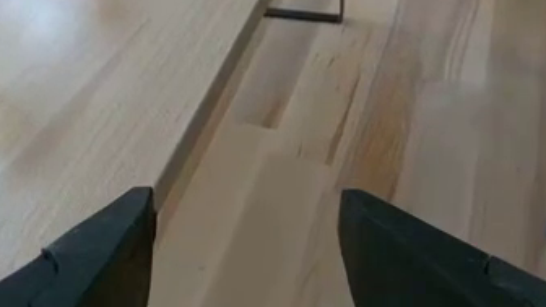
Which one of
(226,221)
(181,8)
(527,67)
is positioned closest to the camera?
(181,8)

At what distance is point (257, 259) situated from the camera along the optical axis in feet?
1.08

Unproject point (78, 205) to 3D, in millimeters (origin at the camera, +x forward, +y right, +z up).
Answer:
(185, -71, -19)

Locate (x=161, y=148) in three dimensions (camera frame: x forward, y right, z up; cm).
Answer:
(19.8, -4.3, 0.2)

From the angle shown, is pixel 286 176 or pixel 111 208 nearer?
pixel 111 208

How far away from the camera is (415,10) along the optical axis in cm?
46.1

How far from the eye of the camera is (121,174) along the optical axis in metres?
0.19

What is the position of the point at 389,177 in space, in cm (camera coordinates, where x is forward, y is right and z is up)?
(35.8, 7.4, -1.5)

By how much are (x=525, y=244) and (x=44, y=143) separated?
0.27 m

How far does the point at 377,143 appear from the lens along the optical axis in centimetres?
37.6

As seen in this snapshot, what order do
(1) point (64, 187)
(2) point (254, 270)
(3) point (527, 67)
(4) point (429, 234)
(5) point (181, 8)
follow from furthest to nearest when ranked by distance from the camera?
1. (3) point (527, 67)
2. (2) point (254, 270)
3. (5) point (181, 8)
4. (1) point (64, 187)
5. (4) point (429, 234)

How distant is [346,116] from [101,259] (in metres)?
0.34

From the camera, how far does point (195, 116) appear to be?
0.686 ft

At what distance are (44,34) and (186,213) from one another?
6.10 inches

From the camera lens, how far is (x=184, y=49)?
0.765 ft

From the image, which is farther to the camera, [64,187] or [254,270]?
[254,270]

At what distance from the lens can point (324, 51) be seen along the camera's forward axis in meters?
0.44

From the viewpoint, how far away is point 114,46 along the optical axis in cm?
24.0

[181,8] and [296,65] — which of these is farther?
[296,65]

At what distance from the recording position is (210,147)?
389mm

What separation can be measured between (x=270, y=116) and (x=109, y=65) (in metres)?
0.18

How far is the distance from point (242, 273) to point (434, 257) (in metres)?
0.26

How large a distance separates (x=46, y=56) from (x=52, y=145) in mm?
60
